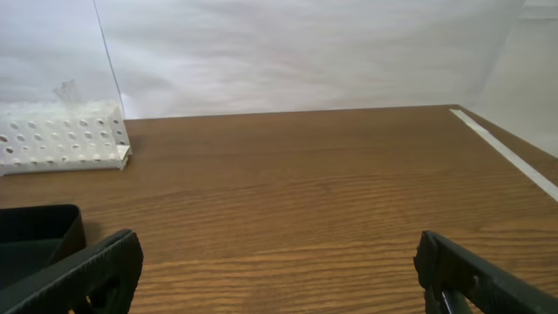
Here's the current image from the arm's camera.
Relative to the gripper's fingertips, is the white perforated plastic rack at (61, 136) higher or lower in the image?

In the image, the white perforated plastic rack at (61, 136) appears higher than the gripper's fingertips.

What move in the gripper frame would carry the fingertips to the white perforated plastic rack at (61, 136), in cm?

It's 31.8 cm to the left, 9.0 cm down and 29.6 cm forward.

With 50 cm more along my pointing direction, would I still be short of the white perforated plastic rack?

no

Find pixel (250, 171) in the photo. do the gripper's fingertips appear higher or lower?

In the photo, the gripper's fingertips appear lower than pixel (250, 171).

